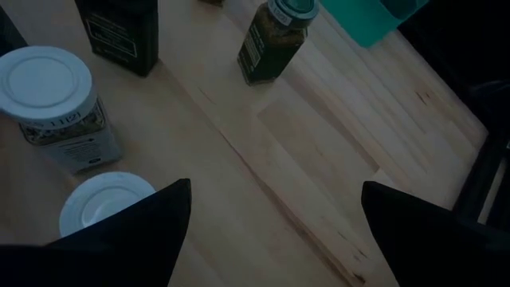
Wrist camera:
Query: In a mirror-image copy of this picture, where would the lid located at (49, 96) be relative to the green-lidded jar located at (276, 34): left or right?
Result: Right
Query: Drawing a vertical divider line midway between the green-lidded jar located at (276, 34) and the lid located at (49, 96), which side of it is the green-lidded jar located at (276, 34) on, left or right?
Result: Right
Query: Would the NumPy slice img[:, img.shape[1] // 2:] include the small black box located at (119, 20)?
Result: No
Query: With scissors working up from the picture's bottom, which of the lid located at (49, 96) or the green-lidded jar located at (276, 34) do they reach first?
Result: The lid
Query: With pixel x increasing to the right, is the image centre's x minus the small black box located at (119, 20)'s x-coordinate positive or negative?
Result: Positive
